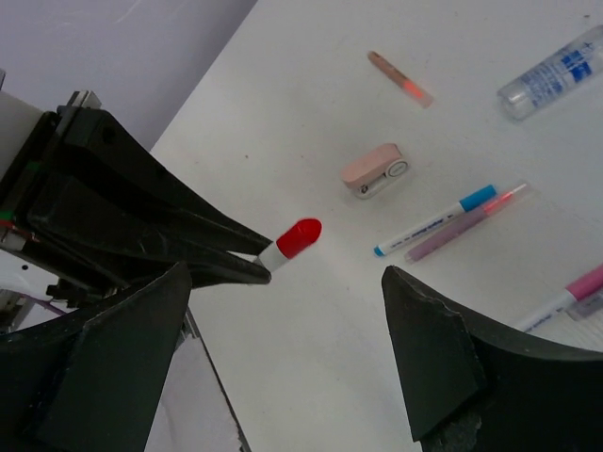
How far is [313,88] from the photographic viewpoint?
504mm

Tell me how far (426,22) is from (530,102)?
180 millimetres

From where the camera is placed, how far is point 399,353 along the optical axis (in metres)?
0.125

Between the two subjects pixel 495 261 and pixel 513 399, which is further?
pixel 495 261

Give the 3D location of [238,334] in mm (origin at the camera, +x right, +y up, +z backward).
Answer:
(-78, -128, -457)

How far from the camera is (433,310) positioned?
0.097m

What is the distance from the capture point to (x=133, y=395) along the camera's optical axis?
10.0 centimetres

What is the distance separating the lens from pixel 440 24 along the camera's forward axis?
412 millimetres

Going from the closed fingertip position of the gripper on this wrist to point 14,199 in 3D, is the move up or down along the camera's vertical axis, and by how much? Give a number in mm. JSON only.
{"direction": "up", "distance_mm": 29}

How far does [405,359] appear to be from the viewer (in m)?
0.118

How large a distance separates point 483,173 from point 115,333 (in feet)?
1.102

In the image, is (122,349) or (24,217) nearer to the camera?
(122,349)

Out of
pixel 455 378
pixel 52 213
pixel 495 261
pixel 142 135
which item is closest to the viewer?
pixel 455 378

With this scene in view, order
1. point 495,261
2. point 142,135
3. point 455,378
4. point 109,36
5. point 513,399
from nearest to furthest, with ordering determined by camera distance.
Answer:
point 513,399 → point 455,378 → point 495,261 → point 109,36 → point 142,135

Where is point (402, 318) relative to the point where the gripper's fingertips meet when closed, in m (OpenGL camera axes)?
(0.040, -0.012, 0.027)

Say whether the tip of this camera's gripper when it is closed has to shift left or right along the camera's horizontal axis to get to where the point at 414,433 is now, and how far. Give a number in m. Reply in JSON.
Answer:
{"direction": "right", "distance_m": 0.040}

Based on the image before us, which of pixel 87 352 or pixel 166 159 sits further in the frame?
pixel 166 159

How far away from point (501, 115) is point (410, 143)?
0.290 feet

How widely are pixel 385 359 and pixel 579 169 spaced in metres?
0.228

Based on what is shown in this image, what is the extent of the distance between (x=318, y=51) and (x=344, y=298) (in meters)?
0.352

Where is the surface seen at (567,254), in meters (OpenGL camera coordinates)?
(0.206, -0.018, -0.283)

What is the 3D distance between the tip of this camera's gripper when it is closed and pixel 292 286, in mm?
284

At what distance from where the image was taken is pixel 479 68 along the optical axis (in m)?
0.369

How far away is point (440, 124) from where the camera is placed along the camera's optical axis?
1.237ft

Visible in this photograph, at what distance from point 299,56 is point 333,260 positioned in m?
0.321

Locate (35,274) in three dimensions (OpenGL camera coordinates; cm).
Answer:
(-31.6, -5.1, -43.2)

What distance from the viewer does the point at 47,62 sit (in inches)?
23.56
